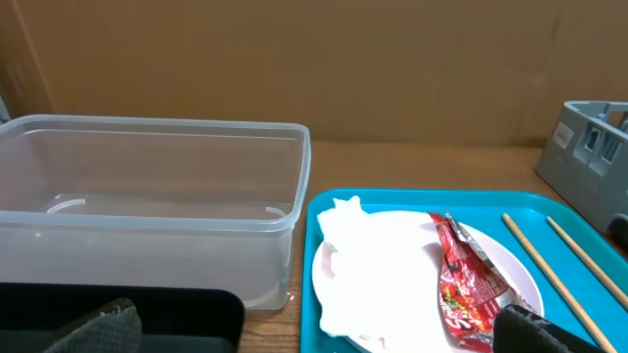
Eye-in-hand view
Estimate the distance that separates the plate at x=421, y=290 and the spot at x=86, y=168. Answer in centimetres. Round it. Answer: 39 centimeters
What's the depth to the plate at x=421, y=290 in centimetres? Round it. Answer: 32 centimeters
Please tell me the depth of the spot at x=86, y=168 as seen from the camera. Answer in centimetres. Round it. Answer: 43 centimeters
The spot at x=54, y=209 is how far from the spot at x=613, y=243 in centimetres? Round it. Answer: 61 centimeters
